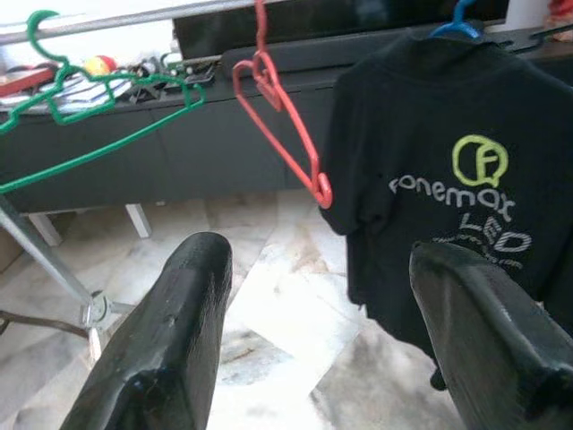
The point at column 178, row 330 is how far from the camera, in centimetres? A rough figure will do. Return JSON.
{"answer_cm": 6}

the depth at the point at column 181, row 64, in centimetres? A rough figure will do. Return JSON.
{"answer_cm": 125}

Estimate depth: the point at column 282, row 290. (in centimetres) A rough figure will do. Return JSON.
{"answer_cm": 113}

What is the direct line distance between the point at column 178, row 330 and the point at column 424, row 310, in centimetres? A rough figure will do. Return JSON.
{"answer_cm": 6}

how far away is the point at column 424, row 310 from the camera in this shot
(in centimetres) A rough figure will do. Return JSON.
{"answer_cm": 10}

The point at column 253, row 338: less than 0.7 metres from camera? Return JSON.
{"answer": false}

